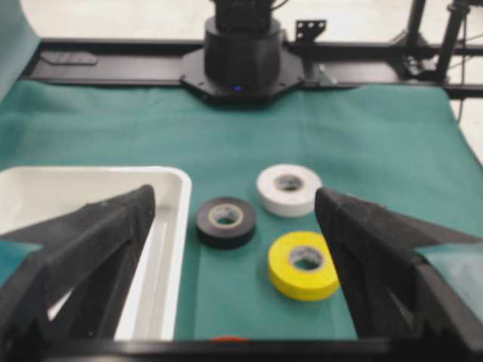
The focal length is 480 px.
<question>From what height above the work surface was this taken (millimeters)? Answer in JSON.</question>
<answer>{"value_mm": 380}</answer>
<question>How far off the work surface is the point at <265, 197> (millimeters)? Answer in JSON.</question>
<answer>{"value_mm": 17}</answer>
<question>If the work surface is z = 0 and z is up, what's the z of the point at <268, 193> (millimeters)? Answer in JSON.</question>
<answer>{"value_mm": 18}</answer>
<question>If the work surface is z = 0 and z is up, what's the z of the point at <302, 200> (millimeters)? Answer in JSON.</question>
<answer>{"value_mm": 19}</answer>
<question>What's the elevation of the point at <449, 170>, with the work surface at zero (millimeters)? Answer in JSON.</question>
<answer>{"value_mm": 0}</answer>
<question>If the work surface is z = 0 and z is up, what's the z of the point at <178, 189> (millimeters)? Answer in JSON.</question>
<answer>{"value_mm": 31}</answer>
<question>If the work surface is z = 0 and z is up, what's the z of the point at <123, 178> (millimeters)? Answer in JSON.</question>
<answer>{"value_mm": 33}</answer>
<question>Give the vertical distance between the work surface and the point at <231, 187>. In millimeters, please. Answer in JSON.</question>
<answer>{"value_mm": 0}</answer>
